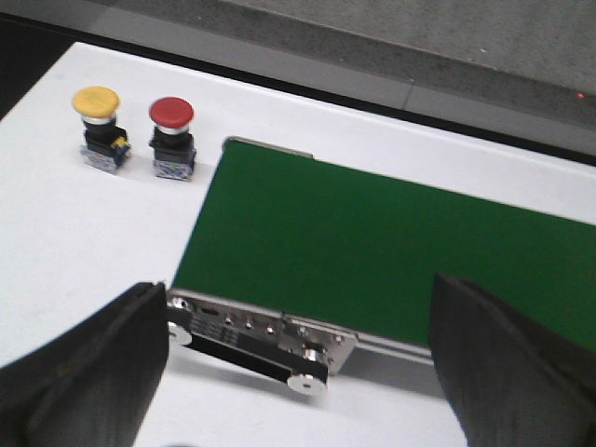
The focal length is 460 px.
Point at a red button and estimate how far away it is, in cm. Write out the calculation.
Location: (170, 112)
Opposite edges: (150, 112), (193, 112)
Size in the image = 193 - 150 = 43 px
Real size ≈ 3.6 cm
Distance from the camera = focal length × real size / size in the image = 460 × 3.6 / 43 = 38.5 cm
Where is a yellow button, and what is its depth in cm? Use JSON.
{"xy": [96, 101], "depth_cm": 40.0}
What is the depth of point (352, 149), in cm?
52.5
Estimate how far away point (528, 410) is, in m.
0.077
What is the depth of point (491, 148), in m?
0.565
